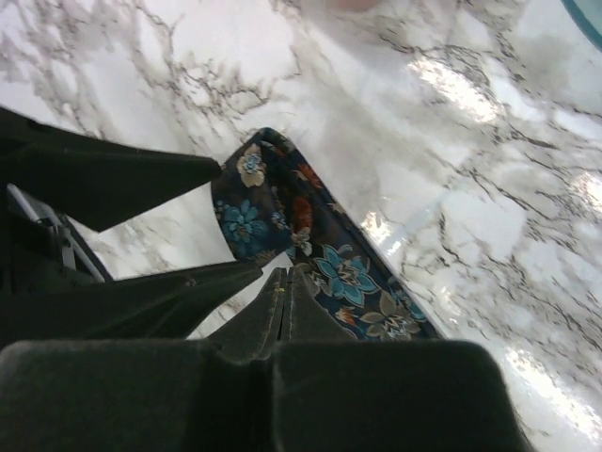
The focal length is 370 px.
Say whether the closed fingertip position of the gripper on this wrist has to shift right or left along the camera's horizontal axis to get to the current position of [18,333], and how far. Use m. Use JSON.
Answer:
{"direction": "left", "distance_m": 0.074}

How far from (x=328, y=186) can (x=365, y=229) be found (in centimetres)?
3.4

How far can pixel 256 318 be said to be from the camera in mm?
93

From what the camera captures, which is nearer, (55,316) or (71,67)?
(55,316)

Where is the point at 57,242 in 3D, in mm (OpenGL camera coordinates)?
(-125, -7, -186)

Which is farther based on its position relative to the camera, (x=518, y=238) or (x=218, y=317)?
(x=218, y=317)

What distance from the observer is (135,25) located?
276 mm

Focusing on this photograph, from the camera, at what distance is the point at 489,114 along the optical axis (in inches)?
7.10

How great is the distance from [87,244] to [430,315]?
1.038 ft

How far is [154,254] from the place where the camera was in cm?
31.0

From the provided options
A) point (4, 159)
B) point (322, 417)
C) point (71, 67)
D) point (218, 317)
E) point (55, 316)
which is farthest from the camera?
point (71, 67)

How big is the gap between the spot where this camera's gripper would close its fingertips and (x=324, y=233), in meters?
0.07

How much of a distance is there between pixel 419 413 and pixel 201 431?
2.4 cm

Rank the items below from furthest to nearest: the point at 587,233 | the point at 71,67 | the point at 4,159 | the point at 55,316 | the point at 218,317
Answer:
1. the point at 71,67
2. the point at 218,317
3. the point at 587,233
4. the point at 4,159
5. the point at 55,316

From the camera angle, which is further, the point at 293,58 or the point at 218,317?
the point at 218,317

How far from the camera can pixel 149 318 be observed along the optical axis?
0.448 ft

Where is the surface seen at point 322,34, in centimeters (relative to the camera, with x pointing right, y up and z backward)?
(1.1, 11.1, -21.2)

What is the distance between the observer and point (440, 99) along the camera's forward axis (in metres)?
0.19

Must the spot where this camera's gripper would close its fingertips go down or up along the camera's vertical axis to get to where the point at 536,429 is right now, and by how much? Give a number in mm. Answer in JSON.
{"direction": "down", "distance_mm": 88}

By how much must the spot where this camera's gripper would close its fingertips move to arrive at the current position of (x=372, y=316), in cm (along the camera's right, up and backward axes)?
(4.6, -3.1, -6.2)

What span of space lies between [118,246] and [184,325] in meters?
0.20

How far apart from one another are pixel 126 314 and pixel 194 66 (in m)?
0.20

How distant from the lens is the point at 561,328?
0.18 metres

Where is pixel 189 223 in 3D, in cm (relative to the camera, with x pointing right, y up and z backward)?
(-8.8, 0.3, -28.5)

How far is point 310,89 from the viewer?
8.69 inches

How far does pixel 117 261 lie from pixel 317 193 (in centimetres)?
21.8

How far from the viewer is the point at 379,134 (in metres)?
0.21
